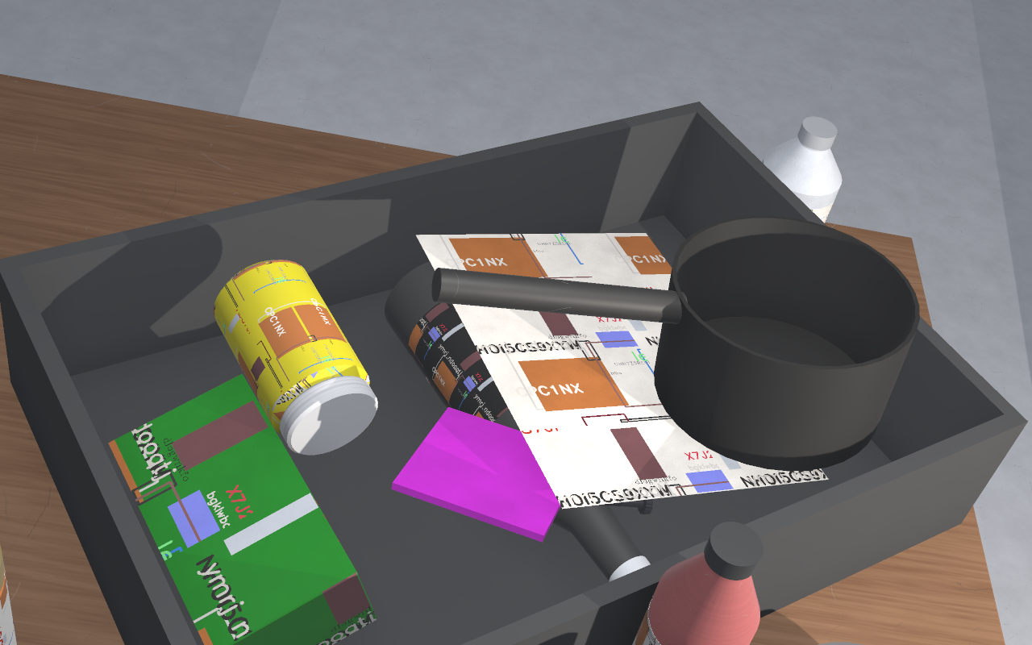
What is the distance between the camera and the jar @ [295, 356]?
The jar @ [295, 356] appears at a camera distance of 849mm.
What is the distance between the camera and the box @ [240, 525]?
The box @ [240, 525] appears at a camera distance of 820mm.
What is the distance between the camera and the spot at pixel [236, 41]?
The spot at pixel [236, 41] appears at a camera distance of 2698mm.
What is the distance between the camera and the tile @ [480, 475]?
The tile @ [480, 475] appears at a camera distance of 865mm.
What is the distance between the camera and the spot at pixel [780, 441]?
The spot at pixel [780, 441] appears at a camera distance of 894mm.
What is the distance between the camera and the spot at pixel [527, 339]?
The spot at pixel [527, 339] appears at a camera distance of 974mm.
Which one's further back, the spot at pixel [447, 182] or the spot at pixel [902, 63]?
Comparing how far the spot at pixel [447, 182] and the spot at pixel [902, 63] are from the camera, the farther is the spot at pixel [902, 63].
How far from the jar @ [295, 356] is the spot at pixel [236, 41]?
The real-world distance between the spot at pixel [236, 41] and the jar @ [295, 356] is approximately 1986mm.
